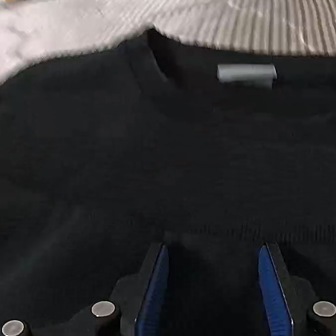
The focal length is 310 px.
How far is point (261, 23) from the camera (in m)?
0.26
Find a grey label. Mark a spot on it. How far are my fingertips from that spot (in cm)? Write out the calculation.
Where the fingertips would meet: pixel (216, 259), depth ≈ 12.9 cm
Grey label: pixel (247, 72), depth ≈ 18.8 cm
Forward = object depth − fingertip depth = 18.8 − 12.9 = 5.9 cm
Right of the fingertips ≈ 2.0 cm
Down from the fingertips ≈ -10.1 cm
Straight-line distance = √(forward² + right² + down²) = √(5.9² + 2.0² + (-10.1)²) = 11.9 cm
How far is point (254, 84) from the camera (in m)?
0.19
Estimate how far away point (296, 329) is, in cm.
7.1
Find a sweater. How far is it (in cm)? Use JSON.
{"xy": [207, 159], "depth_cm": 15.1}
